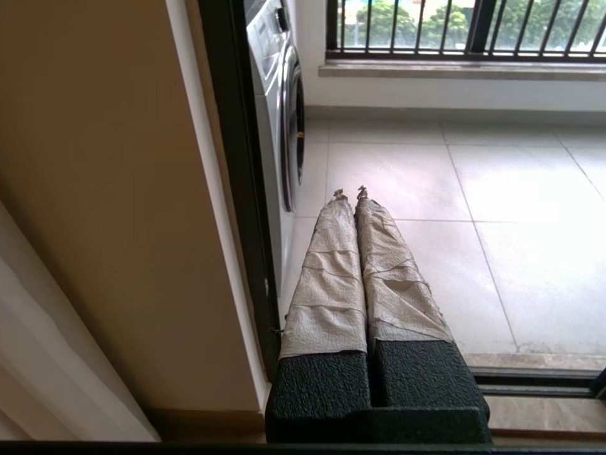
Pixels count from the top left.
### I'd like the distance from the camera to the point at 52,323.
about 0.62 metres

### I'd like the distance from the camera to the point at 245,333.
about 0.79 metres

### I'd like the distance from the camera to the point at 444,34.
about 2.03 metres

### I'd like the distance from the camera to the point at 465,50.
about 2.06 metres

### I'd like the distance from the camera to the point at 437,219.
about 1.62 metres

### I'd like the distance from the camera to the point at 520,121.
about 2.14 metres

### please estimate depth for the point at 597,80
about 1.98 metres

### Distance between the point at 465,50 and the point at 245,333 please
about 1.92 metres

